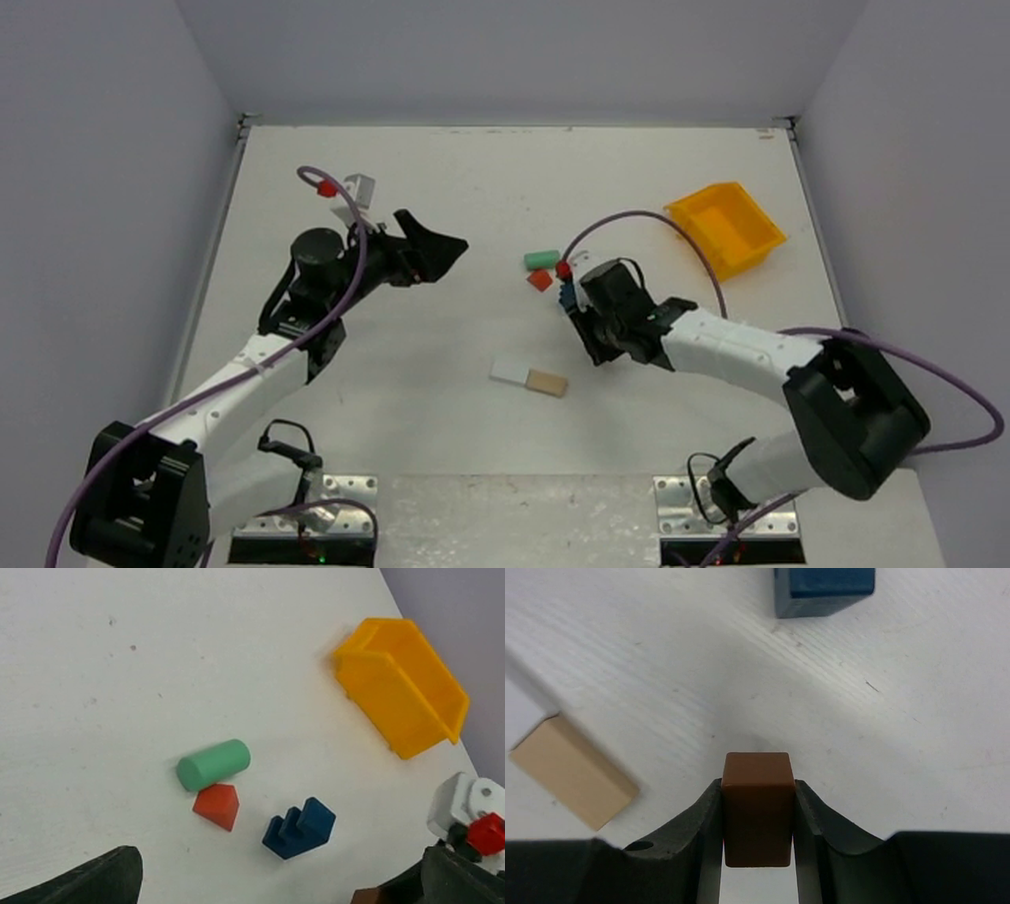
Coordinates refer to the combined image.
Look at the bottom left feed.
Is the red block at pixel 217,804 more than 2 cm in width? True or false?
True
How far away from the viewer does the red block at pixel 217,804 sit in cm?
38.7
